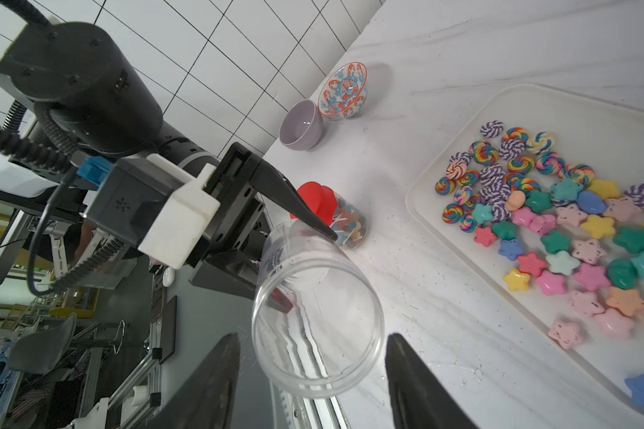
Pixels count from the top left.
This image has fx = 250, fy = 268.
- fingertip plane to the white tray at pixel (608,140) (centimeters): 21.3
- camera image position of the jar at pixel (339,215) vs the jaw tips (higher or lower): higher
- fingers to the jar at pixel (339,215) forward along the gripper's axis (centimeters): 26.8
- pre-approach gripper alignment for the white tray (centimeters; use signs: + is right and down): 32.0, -2.3
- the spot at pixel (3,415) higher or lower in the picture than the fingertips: lower
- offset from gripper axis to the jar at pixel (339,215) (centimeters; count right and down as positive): 4.0, 9.5
